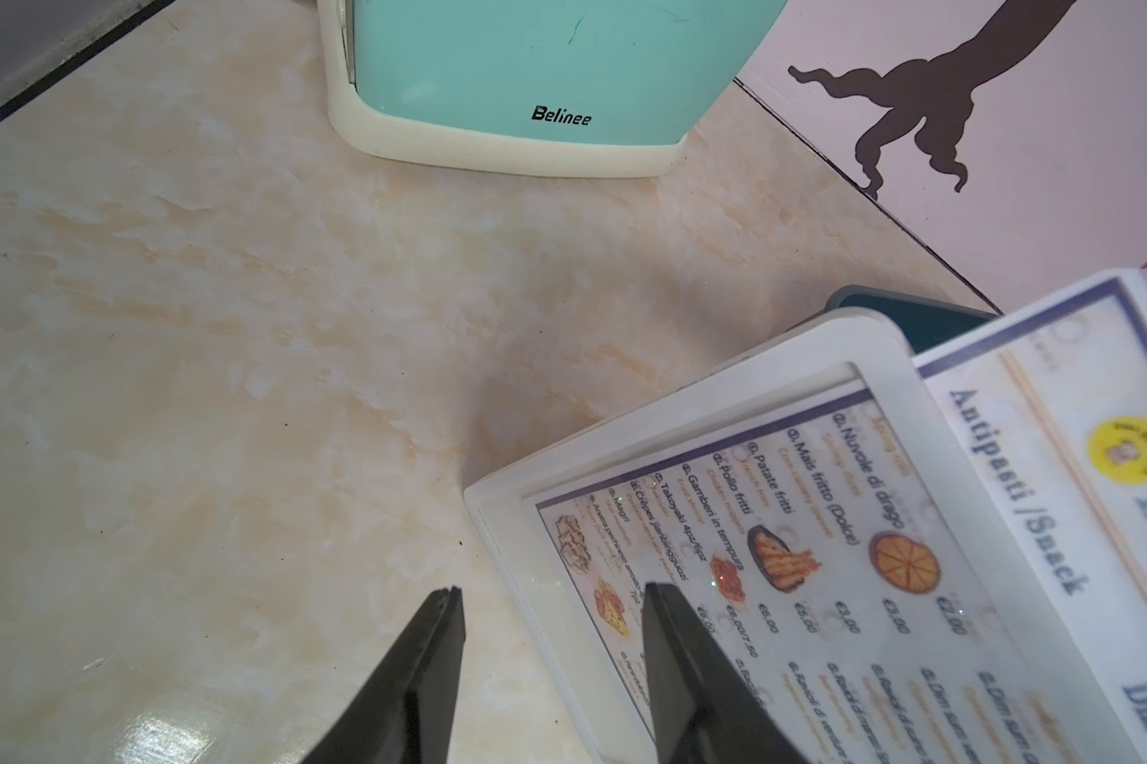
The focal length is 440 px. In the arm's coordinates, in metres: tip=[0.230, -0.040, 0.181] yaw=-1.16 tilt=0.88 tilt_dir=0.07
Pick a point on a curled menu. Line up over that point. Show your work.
Curled menu: at (783, 514)
Spot straight below the gripper: (434, 569)
Offset right in the image ≈ 0.076 m
Offset up in the image ≈ 0.020 m
Image right, in the arm's axes = (cos(yaw), sin(yaw)) = (cos(-1.16), sin(-1.16)) = (0.399, -0.917)
Image up, in the arm's axes = (-sin(yaw), cos(yaw)) = (0.917, 0.399)
Move = offset right × image right + offset up × image up = 0.076 × (0.399, -0.917) + 0.020 × (0.917, 0.399) = (0.049, -0.062) m
Target = tip + move = (0.230, -0.040) + (0.049, -0.062) = (0.279, -0.102) m
Distance to move = √(0.049² + (-0.062)²) = 0.079 m
Lined up to begin with (within 0.02 m)? 0.079 ≥ 0.02, so no
